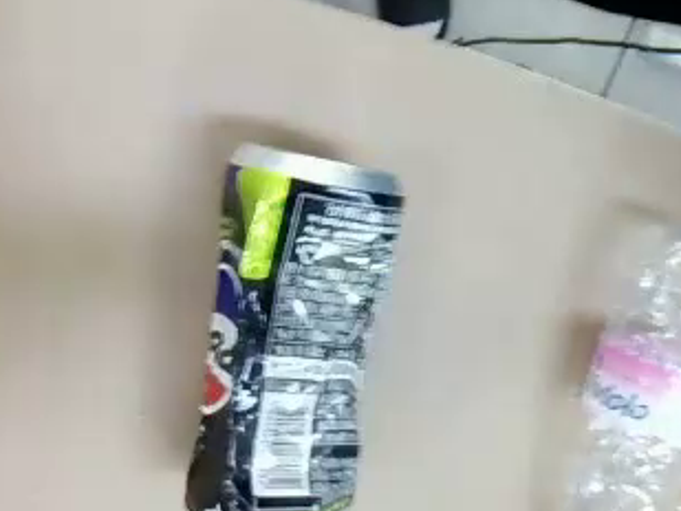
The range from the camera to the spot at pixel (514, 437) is 13.1 inches.
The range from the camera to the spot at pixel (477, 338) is 12.2 inches.
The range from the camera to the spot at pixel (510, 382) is 12.8 inches.
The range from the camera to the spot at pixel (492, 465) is 12.9 inches.
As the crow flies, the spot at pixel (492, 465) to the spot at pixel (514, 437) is 0.6 inches.
